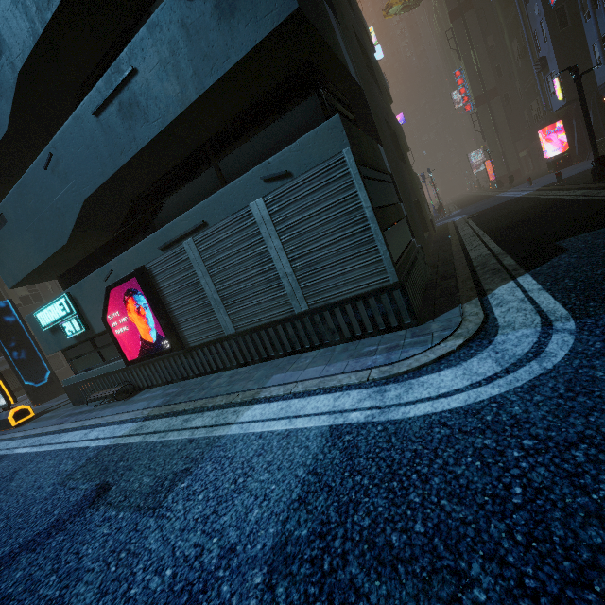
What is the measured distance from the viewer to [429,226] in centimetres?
1452

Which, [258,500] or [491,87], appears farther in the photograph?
[491,87]

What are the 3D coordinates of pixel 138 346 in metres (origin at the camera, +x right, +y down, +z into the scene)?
(-4.46, 1.20, 8.23)

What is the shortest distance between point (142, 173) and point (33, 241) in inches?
173

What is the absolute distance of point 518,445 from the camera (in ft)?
7.20

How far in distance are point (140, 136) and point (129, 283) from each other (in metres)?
3.38

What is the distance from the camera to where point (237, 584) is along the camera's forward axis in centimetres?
205

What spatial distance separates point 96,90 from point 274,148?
3723 mm

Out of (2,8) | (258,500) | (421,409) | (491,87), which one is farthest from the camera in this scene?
(491,87)

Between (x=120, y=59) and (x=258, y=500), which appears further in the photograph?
(x=120, y=59)

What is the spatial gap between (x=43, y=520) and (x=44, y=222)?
7446 millimetres

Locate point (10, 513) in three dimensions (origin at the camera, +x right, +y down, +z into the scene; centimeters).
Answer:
(-440, 319, 456)

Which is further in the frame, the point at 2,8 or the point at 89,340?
the point at 89,340

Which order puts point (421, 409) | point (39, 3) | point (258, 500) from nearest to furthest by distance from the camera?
point (258, 500)
point (421, 409)
point (39, 3)

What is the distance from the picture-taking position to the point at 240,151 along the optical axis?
6734 mm

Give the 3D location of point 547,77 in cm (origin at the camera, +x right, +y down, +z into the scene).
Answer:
(1678, -1535, 2069)

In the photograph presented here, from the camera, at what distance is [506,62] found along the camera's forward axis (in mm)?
32625

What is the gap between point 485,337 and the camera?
3.89m

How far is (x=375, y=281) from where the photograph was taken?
16.4 feet

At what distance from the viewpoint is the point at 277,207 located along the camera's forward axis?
17.3ft

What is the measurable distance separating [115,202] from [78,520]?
726 cm

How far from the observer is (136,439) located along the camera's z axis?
5398 mm

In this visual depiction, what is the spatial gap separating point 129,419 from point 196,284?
11.1 feet
